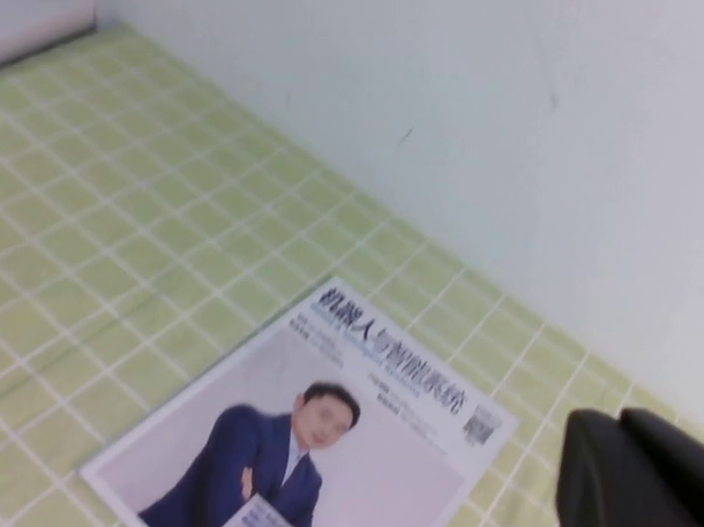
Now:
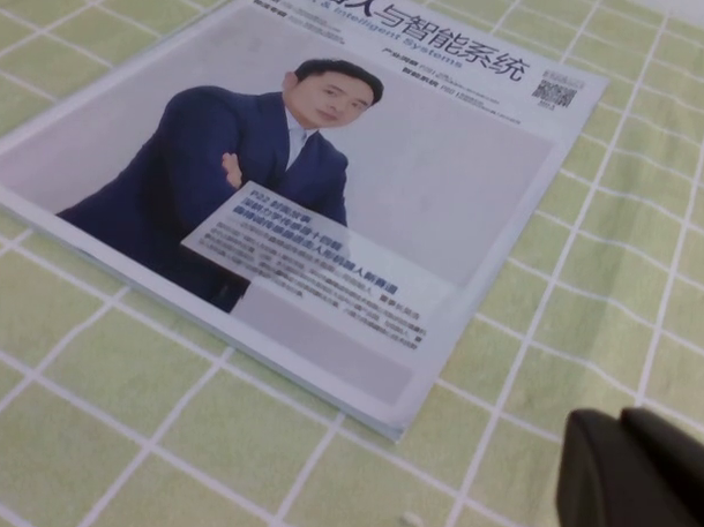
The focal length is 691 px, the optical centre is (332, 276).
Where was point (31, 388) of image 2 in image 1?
out of view
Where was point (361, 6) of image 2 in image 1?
[363, 329]
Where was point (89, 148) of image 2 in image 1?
[162, 457]
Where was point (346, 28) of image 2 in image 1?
[347, 351]
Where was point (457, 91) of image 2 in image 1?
[410, 420]
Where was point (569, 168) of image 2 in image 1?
[472, 499]
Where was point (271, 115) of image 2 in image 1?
[281, 435]
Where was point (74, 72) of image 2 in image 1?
[162, 384]
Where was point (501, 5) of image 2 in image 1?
[464, 332]
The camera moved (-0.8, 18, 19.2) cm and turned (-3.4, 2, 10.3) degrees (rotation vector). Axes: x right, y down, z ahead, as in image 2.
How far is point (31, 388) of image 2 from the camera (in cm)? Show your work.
Match in image 1: out of view, so can't triangulate
Depth by eye ~ 23.4 cm
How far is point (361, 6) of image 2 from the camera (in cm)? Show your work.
Match in image 1: (363, 329)
Lens distortion: small
Without the rotation = (363, 329) rotated by (3.4, -2, -10.3) degrees = (344, 284)
Shift in y = 284 - 6 = 278 px
Pixels from centre = 284 - 276 = 8 px
Depth = (focal length * move down - pixels from centre * move ahead) / shift = (691 * 18 - 8 * 19.2) / 278 = (12438 - 153.6) / 278 = 12284.4 / 278 = 44.2 cm
